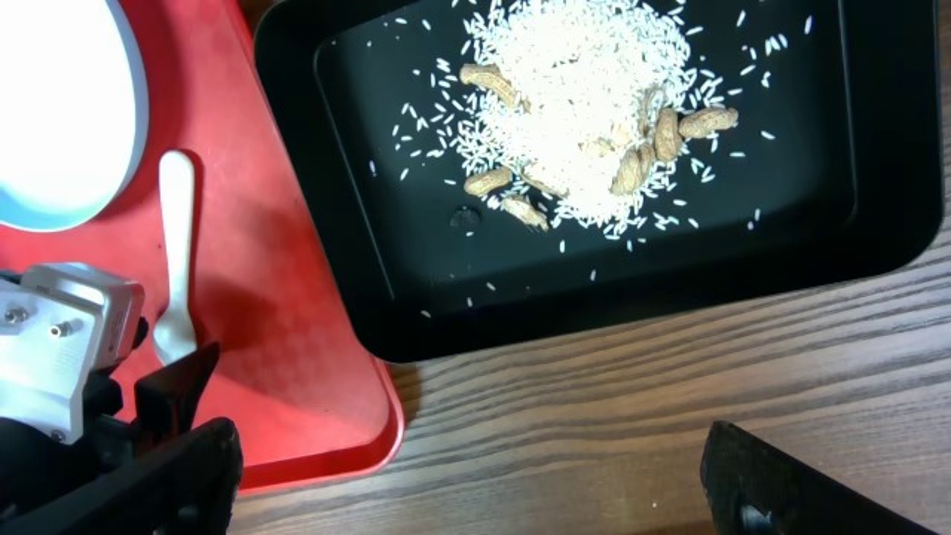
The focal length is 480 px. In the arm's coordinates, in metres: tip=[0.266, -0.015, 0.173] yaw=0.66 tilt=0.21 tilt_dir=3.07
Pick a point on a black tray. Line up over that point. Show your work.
Black tray: pixel (843, 185)
Spot straight below the gripper: (525, 238)
Offset right in the image ~ 0.152 m
Offset up in the image ~ 0.034 m
Image right, in the arm's axes = (cos(yaw), sin(yaw)) = (cos(0.66), sin(0.66)) = (0.790, 0.613)
Image up, in the arm's axes = (-sin(yaw), cos(yaw)) = (-0.613, 0.790)
Move = offset right * image right + offset up * image up = 0.152 * (0.790, 0.613) + 0.034 * (-0.613, 0.790) = (0.099, 0.120) m
Goal = tip + move = (0.266, -0.015) + (0.099, 0.120) = (0.365, 0.105) m
Distance to move = sqrt(0.099**2 + 0.120**2) = 0.156 m
Lined up before the move (within 0.02 m)? 0.156 >= 0.02, so no
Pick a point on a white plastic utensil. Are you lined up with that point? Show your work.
White plastic utensil: pixel (173, 333)
Spot straight below the gripper: (525, 238)
Offset right in the image ~ -0.231 m
Offset up in the image ~ -0.075 m
Image right, in the arm's axes = (cos(yaw), sin(yaw)) = (cos(0.66), sin(0.66)) = (0.790, 0.613)
Image up, in the arm's axes = (-sin(yaw), cos(yaw)) = (-0.613, 0.790)
Move = offset right * image right + offset up * image up = -0.231 * (0.790, 0.613) + (-0.075) * (-0.613, 0.790) = (-0.137, -0.201) m
Goal = tip + move = (0.266, -0.015) + (-0.137, -0.201) = (0.129, -0.216) m
Distance to move = sqrt((-0.137)**2 + (-0.201)**2) = 0.243 m
Lined up (within 0.02 m)? 0.243 >= 0.02, so no
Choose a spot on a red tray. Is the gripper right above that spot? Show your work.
Red tray: pixel (302, 388)
Spot straight below the gripper: (525, 238)
Offset right in the image ~ -0.146 m
Offset up in the image ~ -0.111 m
Image right, in the arm's axes = (cos(yaw), sin(yaw)) = (cos(0.66), sin(0.66)) = (0.790, 0.613)
Image up, in the arm's axes = (-sin(yaw), cos(yaw)) = (-0.613, 0.790)
Move = offset right * image right + offset up * image up = -0.146 * (0.790, 0.613) + (-0.111) * (-0.613, 0.790) = (-0.047, -0.177) m
Goal = tip + move = (0.266, -0.015) + (-0.047, -0.177) = (0.219, -0.192) m
Distance to move = sqrt((-0.047)**2 + (-0.177)**2) = 0.183 m
Lined up (within 0.02 m)? 0.183 >= 0.02, so no
